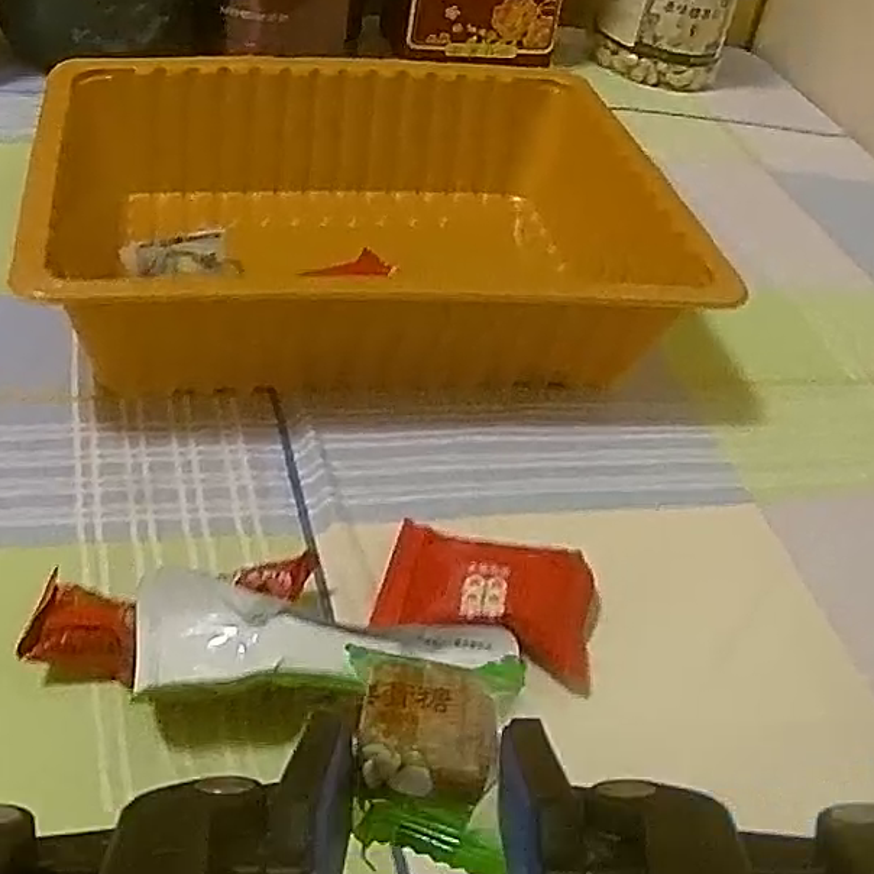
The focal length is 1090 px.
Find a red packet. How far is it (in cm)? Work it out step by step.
Position in the image: (439, 576)
Edge pixels: (390, 561), (587, 624)
Apparent size = sqrt((587 - 390)**2 + (624 - 561)**2) = 207 px
Physical size ~ 6.6 cm
Depth = focal length * physical size / apparent size = 1090 * 6.6 / 207 = 34.8 cm
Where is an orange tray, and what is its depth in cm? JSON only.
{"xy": [534, 243], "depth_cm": 52.8}
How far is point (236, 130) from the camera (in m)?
0.506
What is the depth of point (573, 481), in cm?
40.5
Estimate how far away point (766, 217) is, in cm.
60.4
